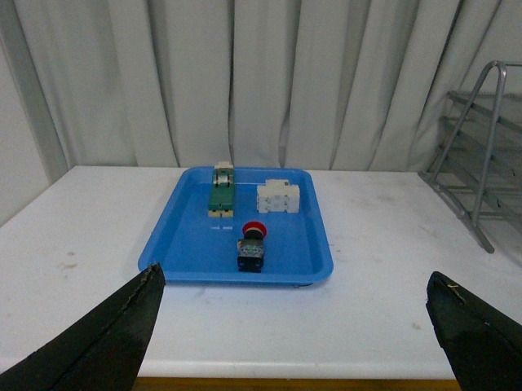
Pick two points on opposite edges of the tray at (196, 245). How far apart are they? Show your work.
Real span ≈ 26.5 cm
Edges: (158, 222), (324, 227)
Apparent span = √((324 - 158)² + (227 - 222)²) = 166 px
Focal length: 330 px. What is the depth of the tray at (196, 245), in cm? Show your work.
Distance from the camera = focal length · real span / apparent span = 330 · 26.5 / 166 = 52.7 cm
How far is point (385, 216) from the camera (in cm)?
60.2
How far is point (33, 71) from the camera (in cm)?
61.9
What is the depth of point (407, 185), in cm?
71.7
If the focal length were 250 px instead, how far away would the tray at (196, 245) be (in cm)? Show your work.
Distance from the camera = focal length · real span / apparent span = 250 · 26.5 / 166 = 39.9 cm
